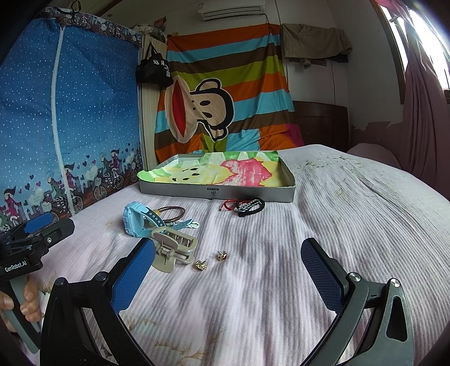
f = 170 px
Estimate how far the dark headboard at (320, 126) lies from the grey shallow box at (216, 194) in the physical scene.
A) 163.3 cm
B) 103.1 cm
A)
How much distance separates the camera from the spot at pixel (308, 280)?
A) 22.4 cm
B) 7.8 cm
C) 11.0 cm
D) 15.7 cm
D)
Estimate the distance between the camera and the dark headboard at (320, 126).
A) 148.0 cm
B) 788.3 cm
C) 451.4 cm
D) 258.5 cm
A)
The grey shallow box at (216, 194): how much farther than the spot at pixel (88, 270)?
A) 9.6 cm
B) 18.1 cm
B)
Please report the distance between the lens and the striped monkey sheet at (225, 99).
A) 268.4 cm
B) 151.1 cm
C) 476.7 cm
B)
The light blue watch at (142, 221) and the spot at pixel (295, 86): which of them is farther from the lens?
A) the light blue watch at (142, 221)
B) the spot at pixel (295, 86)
B)
